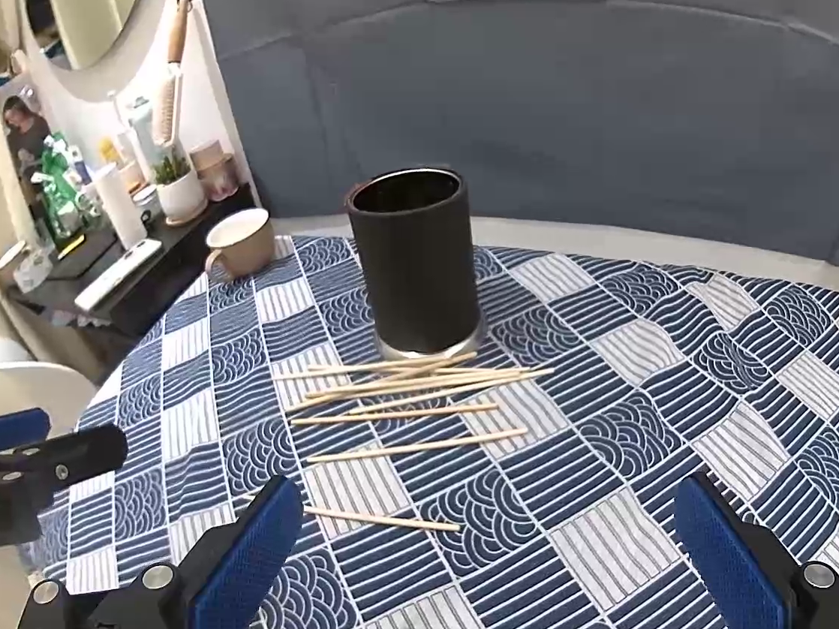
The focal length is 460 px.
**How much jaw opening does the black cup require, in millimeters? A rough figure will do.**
Approximately 99 mm.

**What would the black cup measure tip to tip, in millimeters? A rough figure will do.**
Roughly 179 mm at its longest.

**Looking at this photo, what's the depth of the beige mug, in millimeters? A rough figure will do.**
Around 552 mm.

